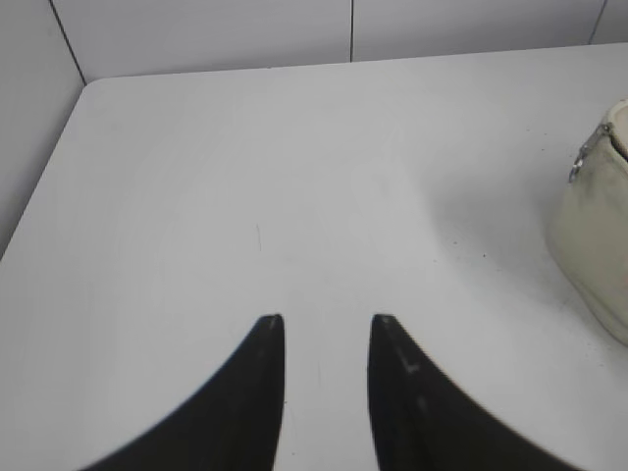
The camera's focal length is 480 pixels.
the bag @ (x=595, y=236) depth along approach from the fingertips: 0.246m
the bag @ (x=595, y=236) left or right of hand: right
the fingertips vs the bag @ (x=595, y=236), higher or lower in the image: lower
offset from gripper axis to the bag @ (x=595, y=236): right by 0.213m, down by 0.075m
